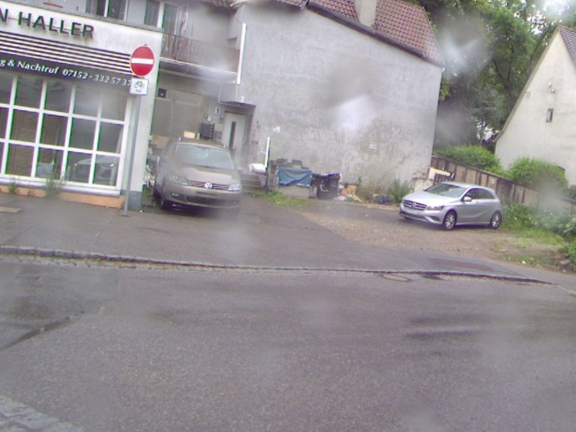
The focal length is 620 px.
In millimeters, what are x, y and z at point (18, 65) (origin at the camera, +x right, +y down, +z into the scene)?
(-5114, -2823, 12950)

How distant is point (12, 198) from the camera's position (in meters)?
13.2

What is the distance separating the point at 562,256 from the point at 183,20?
16356 mm

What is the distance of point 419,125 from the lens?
27139mm

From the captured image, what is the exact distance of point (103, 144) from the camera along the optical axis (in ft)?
46.6

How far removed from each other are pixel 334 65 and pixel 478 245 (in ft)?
37.6

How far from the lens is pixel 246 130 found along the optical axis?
26174mm

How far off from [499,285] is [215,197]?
6680 mm

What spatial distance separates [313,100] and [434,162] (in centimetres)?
879

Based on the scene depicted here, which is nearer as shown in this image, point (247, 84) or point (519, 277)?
point (519, 277)

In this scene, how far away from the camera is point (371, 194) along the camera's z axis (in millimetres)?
26011

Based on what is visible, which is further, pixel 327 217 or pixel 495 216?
pixel 495 216

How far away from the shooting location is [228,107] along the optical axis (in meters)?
25.8

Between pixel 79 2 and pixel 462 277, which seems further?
pixel 79 2

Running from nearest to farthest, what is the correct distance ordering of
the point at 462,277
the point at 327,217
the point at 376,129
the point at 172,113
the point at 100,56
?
the point at 462,277, the point at 100,56, the point at 327,217, the point at 172,113, the point at 376,129

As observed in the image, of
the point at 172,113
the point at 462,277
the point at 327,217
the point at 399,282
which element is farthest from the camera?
the point at 172,113

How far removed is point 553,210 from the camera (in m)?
20.9

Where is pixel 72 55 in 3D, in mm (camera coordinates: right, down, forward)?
(-4638, -3396, 14446)

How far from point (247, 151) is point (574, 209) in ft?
42.1

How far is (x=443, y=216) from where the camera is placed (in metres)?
18.8

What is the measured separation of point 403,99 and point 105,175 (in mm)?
15809

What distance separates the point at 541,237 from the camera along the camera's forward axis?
19288 millimetres

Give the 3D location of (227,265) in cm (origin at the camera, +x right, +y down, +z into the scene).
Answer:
(-85, 70, 956)
